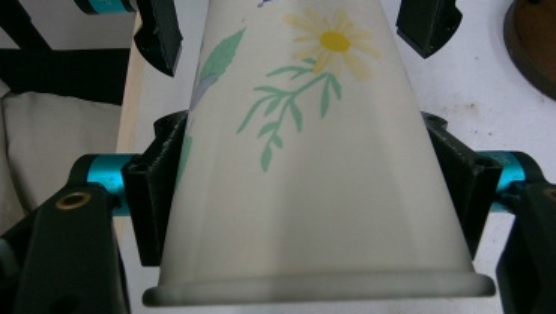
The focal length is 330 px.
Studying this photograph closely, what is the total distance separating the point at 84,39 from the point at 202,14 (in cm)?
94.5

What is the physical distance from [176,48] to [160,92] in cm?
10.4

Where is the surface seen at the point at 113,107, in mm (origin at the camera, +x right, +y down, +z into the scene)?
(-194, -58, 377)

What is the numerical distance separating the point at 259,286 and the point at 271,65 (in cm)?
3.8

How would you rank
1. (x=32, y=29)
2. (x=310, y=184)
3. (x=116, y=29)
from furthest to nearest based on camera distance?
1. (x=116, y=29)
2. (x=32, y=29)
3. (x=310, y=184)

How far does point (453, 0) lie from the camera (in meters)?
0.101

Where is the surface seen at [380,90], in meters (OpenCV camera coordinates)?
(0.020, -0.013, 0.062)

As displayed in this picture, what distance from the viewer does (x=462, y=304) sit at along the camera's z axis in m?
0.170

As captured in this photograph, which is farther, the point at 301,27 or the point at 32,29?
the point at 32,29

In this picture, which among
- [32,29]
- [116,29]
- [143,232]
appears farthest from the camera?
[116,29]

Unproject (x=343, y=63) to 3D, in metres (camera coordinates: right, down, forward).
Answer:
(0.012, -0.017, 0.061)

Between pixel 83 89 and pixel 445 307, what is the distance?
1.506ft

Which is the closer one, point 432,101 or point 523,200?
point 523,200

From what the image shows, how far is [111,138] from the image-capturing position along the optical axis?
353mm

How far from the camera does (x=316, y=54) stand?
0.061 metres

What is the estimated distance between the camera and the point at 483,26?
0.745ft

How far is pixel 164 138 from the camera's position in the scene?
7.9cm

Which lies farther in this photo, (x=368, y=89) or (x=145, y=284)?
(x=145, y=284)

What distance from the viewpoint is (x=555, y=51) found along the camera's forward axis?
0.687 feet

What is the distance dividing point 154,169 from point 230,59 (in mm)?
28

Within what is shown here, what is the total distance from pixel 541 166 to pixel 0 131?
46.8 cm

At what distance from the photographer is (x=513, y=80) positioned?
214mm

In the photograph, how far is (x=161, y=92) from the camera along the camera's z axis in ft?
0.676
